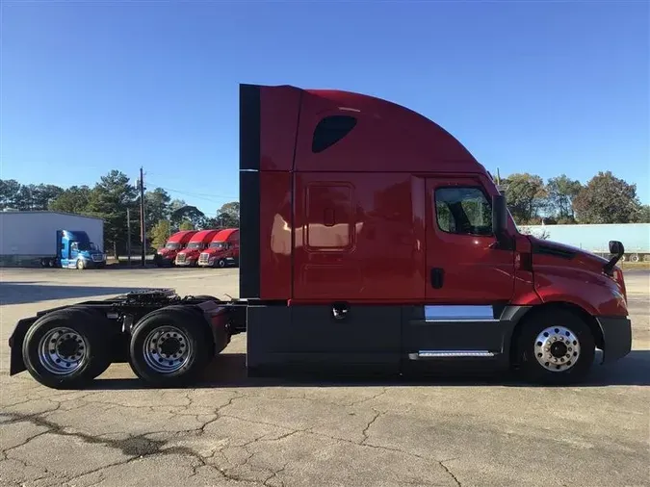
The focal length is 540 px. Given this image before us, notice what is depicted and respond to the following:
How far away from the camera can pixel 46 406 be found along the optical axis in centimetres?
582

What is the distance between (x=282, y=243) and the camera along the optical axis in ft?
21.0

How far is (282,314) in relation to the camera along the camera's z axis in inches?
253

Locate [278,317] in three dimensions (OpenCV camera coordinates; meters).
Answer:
(-0.55, 0.88, 6.41)

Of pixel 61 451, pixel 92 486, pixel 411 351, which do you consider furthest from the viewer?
pixel 411 351

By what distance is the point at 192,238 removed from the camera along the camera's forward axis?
48000 millimetres

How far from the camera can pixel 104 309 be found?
6848 millimetres

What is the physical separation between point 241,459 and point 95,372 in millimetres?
3197

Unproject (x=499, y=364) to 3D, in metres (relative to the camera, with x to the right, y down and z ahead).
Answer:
(2.09, 1.45, 6.41)

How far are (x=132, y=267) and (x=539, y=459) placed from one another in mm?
47539

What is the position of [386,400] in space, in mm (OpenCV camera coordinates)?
(679, 1735, 5898)

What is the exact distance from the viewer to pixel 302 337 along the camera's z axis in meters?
6.39

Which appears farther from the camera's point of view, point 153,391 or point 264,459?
point 153,391

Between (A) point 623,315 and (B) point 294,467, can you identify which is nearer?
(B) point 294,467

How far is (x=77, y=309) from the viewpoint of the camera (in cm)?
672

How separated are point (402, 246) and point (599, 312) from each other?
2.49 metres

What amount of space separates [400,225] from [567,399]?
2.69 meters

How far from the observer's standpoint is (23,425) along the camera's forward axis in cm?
514

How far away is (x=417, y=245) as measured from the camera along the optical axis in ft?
21.1

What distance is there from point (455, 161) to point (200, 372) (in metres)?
4.16

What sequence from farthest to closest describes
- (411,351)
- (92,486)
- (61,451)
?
(411,351) → (61,451) → (92,486)

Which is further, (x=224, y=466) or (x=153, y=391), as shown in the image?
(x=153, y=391)

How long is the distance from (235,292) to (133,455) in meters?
15.6
